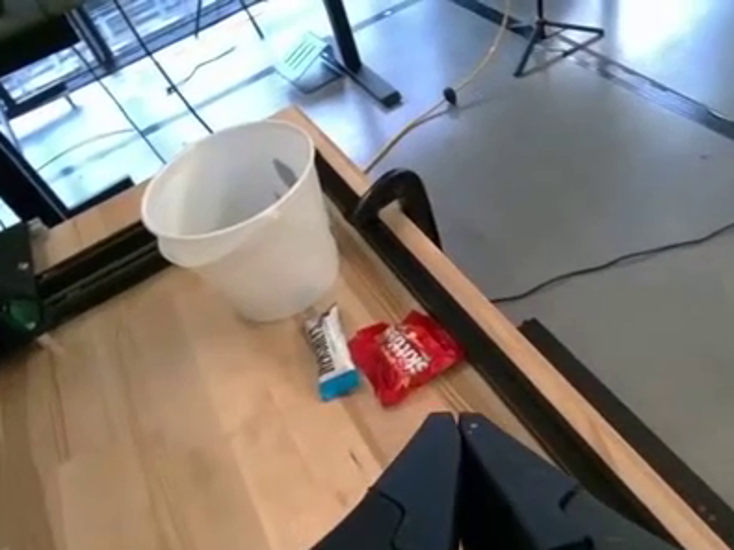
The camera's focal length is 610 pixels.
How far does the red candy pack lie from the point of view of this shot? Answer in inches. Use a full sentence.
The distance between the lens and the red candy pack is 17.7 in.
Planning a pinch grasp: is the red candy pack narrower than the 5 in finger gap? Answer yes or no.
yes
